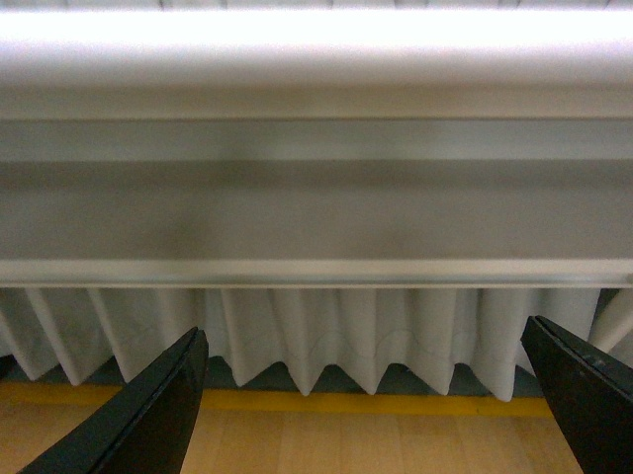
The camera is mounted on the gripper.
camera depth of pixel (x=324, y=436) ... 74 cm.
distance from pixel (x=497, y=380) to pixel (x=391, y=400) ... 21 cm.
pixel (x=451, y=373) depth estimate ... 77 cm.
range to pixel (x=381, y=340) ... 79 cm.
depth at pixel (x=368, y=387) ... 79 cm.
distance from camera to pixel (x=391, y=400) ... 79 cm.
